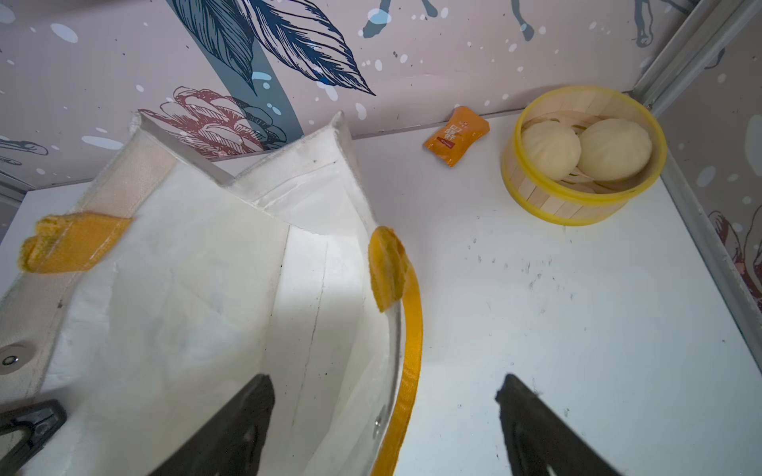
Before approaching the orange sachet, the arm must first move 4.4 inches to the right and 1.2 inches up.
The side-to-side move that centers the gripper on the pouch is 7.3 inches to the left.
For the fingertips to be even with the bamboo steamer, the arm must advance 10.5 inches.
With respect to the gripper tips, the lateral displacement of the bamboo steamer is 7.7 inches to the right.
